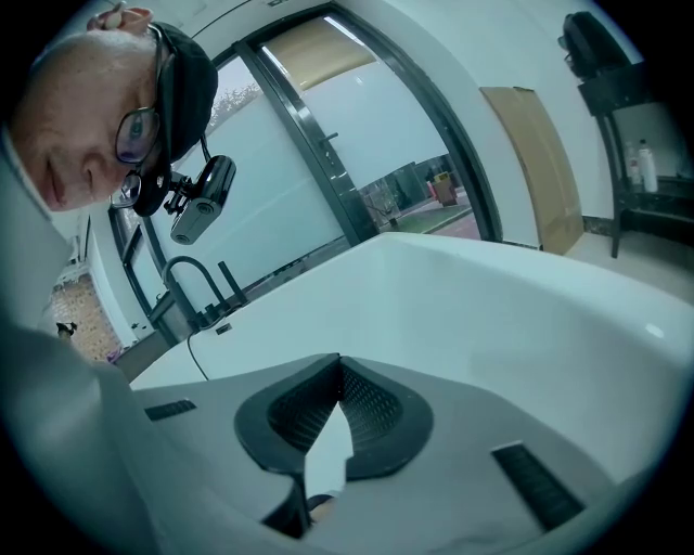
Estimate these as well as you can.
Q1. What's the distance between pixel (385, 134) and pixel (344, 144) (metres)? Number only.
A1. 0.246

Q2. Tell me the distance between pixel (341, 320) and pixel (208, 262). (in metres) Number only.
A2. 1.139

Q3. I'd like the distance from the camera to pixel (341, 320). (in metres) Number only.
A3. 0.502

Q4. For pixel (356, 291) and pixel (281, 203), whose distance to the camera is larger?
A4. pixel (281, 203)

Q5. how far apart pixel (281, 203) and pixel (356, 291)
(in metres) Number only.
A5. 0.744

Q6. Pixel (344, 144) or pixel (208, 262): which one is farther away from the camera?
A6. pixel (208, 262)

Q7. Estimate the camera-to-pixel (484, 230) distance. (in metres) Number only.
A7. 0.853

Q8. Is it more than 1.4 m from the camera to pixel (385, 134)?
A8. No.

